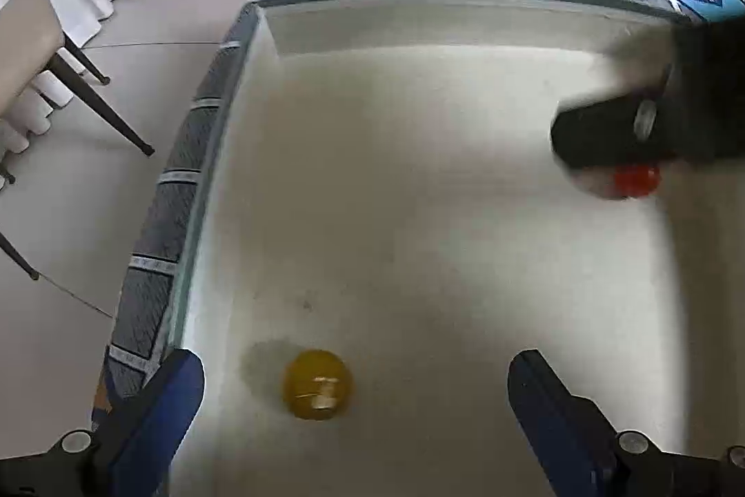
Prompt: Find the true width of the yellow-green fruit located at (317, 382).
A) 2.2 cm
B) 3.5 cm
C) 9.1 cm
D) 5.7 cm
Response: A) 2.2 cm

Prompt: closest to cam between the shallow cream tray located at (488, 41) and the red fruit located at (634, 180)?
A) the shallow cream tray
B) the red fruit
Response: B) the red fruit

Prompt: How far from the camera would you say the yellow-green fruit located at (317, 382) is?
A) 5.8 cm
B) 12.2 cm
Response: B) 12.2 cm

